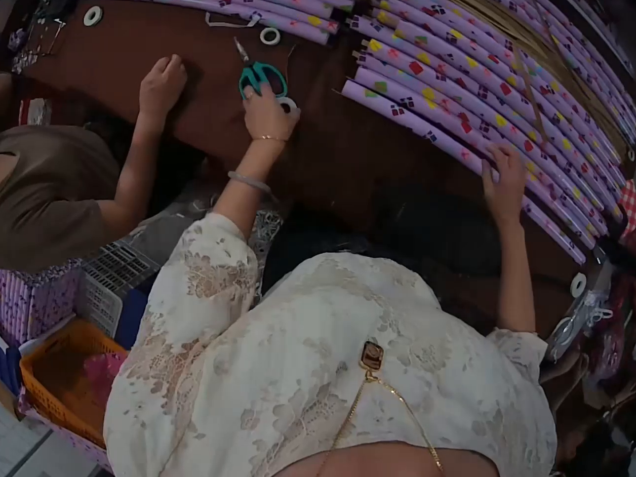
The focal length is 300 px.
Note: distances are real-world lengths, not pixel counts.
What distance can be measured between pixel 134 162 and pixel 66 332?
3.612 feet

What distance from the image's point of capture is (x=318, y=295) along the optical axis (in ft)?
0.843

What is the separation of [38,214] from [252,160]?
1.243ft

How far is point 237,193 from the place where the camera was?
0.401 meters

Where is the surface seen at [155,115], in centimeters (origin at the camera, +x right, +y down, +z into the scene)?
(-29.5, -23.6, 47.5)

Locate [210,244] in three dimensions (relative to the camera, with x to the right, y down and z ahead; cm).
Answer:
(-13.1, 0.7, 35.5)

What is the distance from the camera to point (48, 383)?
867 mm

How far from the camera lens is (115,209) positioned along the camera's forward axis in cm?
49.2

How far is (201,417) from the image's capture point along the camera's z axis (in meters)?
0.149

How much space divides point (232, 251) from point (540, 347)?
47.1 cm

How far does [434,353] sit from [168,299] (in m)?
0.250

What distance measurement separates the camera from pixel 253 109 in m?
0.453

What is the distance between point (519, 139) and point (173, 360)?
25.01 inches

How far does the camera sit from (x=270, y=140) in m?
0.433

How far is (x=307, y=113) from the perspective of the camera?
516 millimetres

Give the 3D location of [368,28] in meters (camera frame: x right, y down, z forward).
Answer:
(0.104, -0.359, 0.429)

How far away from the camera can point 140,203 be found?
556 mm

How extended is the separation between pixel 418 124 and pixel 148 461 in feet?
1.883
